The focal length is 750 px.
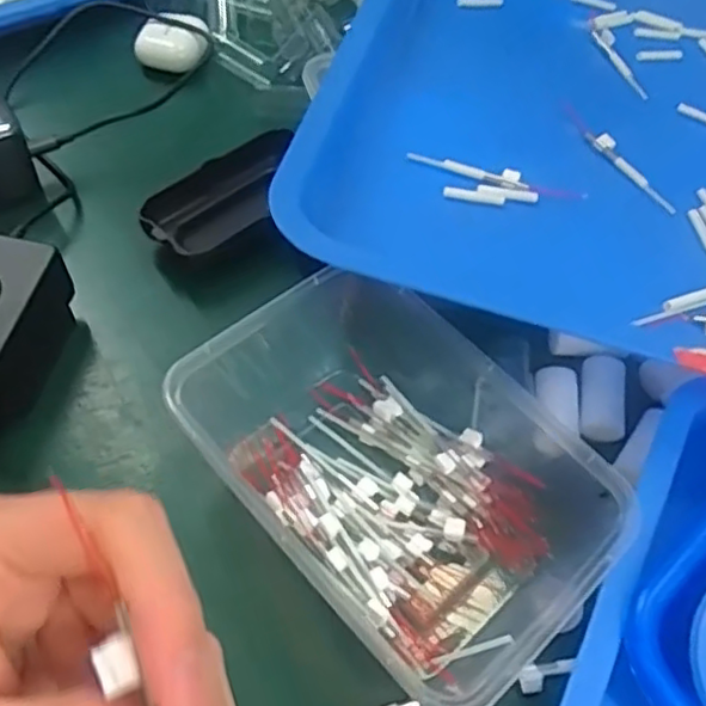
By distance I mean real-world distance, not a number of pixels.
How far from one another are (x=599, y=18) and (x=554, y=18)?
2.9 cm

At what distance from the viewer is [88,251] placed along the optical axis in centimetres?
42.7

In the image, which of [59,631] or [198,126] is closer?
[59,631]

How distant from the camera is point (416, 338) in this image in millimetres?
379

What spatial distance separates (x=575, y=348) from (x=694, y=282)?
0.07m

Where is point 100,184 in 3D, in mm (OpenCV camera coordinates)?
(-152, -102, 449)

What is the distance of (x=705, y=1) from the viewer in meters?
0.48

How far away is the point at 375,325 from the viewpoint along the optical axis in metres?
0.38

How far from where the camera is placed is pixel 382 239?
1.121ft

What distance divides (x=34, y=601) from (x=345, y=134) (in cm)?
25.6

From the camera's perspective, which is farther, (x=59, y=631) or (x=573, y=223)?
(x=573, y=223)

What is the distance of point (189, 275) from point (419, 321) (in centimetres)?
13.1

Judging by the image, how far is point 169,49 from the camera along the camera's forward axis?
497 millimetres

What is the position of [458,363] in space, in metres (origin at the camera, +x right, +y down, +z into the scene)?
(0.054, 0.005, 0.382)

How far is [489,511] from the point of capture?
333 millimetres

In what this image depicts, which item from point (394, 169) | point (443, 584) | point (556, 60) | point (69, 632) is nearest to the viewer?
point (69, 632)

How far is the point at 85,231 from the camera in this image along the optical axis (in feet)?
1.42

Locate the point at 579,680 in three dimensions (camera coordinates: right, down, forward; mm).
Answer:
(77, 111, 262)

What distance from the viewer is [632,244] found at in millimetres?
367

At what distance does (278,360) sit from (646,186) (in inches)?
8.33

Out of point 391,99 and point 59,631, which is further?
point 391,99

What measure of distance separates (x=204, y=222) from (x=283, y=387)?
0.12m

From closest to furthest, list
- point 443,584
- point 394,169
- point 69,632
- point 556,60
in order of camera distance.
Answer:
point 69,632 < point 443,584 < point 394,169 < point 556,60
